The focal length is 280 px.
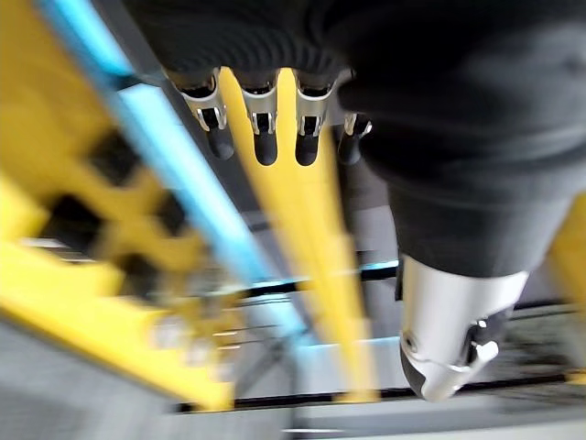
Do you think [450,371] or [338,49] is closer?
[338,49]

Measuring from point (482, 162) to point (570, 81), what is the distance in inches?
0.65

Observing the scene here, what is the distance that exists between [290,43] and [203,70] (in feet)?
0.129

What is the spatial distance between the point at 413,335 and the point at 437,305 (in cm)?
2.9

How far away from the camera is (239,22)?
2.59 inches

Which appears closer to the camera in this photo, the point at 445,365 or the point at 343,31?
the point at 343,31

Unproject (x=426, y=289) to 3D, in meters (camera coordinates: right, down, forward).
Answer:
(0.037, 0.018, 0.082)

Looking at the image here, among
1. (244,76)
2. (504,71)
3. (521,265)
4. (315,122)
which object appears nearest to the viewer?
(504,71)

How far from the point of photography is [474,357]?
4.25 inches

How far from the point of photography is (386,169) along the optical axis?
6.3 centimetres

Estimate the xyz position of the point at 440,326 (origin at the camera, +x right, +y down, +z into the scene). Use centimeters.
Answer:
(4.8, 3.4, 9.5)

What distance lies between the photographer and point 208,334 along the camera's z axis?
0.848 m

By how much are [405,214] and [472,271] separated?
23mm

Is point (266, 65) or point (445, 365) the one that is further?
point (445, 365)

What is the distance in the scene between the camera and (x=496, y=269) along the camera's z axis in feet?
0.220

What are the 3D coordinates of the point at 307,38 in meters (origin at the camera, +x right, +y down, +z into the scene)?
(0.001, -0.042, 0.061)

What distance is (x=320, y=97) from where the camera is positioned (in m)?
0.109

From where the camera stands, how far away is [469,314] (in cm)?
8.1

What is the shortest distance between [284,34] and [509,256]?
73mm

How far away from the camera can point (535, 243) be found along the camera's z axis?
0.204ft

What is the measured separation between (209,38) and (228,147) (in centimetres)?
9.5

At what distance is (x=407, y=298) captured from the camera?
93mm

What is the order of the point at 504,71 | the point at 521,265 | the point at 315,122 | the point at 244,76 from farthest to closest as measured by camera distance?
the point at 315,122 > the point at 244,76 > the point at 521,265 > the point at 504,71
